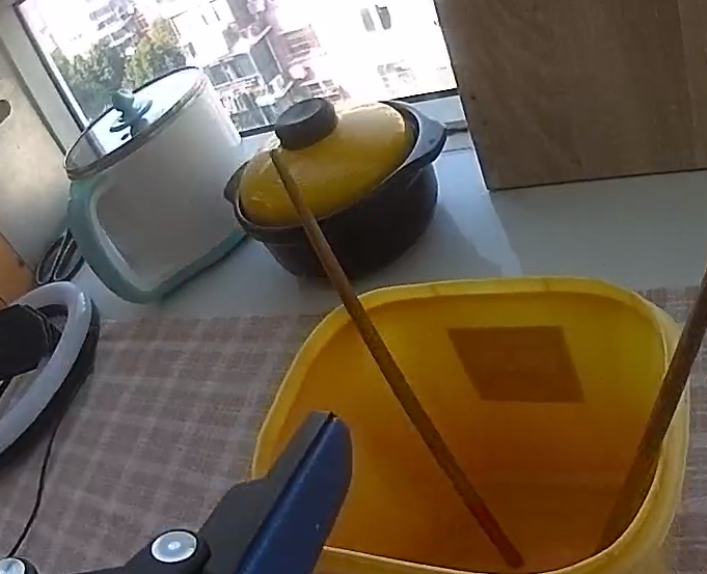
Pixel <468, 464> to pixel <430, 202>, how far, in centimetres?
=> It comes to 24.5 centimetres.
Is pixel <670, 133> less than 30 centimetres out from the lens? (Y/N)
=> N
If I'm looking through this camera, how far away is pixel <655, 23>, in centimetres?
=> Its depth is about 37.6 centimetres.
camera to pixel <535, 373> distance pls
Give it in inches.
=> The depth is 10.2 inches.
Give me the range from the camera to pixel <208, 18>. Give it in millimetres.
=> The depth is 661 millimetres.
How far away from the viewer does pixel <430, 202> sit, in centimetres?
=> It's about 50.4 centimetres away.
